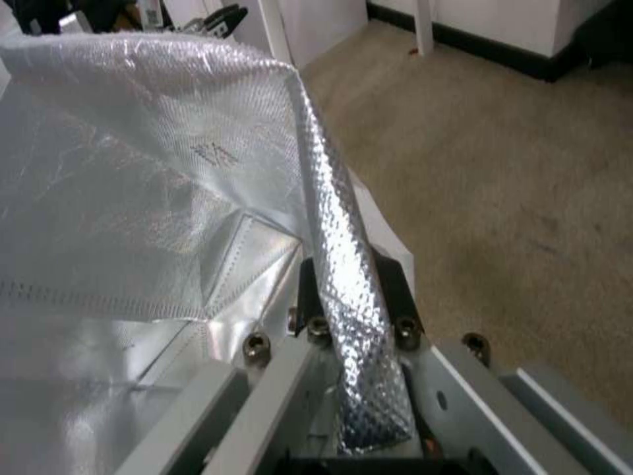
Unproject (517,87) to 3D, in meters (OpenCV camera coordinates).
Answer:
(0.561, -0.326, 0.886)

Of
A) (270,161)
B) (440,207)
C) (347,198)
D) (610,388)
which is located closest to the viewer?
(347,198)

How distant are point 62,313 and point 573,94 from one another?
3.478 feet

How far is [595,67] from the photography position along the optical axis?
2.710 feet

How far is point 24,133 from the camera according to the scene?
178 millimetres

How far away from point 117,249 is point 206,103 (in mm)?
111

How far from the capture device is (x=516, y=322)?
54.8cm

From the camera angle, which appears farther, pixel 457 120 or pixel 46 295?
pixel 457 120

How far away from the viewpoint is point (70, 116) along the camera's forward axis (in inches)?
7.31

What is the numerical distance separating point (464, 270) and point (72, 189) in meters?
0.631

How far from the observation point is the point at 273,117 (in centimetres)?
15.6

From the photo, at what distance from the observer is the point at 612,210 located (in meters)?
0.608

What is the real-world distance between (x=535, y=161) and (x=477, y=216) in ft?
0.592

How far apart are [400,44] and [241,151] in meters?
1.275

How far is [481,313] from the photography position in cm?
57.4

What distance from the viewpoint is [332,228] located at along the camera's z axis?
0.111 m

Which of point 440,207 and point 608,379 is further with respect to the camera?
point 440,207

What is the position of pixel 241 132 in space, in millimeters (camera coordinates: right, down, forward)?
(-40, -43, 167)

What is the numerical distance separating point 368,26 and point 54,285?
5.034 feet

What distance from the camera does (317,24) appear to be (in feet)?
4.620

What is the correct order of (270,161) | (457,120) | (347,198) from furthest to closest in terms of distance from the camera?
(457,120)
(270,161)
(347,198)

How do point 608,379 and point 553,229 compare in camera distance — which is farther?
point 553,229

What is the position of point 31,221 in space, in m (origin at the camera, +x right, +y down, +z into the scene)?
(-0.172, -0.010, 0.190)
